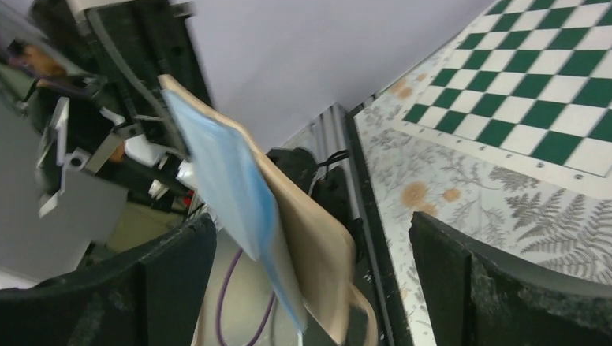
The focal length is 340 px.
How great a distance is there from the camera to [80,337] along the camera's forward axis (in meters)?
0.064

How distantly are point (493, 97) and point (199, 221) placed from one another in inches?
17.48

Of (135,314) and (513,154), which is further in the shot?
(513,154)

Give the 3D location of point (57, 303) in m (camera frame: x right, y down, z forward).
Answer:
(-0.042, 0.022, 0.058)

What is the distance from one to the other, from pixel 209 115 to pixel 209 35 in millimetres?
549

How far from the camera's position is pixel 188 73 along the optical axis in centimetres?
24.3

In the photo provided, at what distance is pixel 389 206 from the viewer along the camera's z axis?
474 millimetres

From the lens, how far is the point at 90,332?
0.067m

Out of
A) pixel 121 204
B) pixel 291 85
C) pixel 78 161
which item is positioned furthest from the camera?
pixel 121 204

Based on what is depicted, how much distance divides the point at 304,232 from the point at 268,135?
2.288 feet

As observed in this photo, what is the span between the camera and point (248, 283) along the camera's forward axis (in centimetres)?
61.1

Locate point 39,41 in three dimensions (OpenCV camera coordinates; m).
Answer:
(-0.485, -0.240, 0.628)

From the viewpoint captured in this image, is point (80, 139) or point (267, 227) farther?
point (80, 139)

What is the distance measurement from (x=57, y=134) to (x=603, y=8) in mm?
841

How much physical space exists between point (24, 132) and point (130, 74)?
2.407 meters

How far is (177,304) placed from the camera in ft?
0.350

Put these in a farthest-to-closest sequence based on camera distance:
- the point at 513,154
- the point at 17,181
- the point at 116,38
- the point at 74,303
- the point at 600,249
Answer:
the point at 17,181
the point at 513,154
the point at 600,249
the point at 116,38
the point at 74,303

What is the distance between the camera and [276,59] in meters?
0.690

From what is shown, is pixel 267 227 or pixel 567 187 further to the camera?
pixel 567 187

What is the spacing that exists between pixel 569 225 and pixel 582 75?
185 millimetres

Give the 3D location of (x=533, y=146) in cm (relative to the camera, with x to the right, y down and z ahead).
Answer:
(25.1, -3.0, 36.6)

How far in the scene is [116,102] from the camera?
0.882 ft

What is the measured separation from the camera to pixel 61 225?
198.9cm
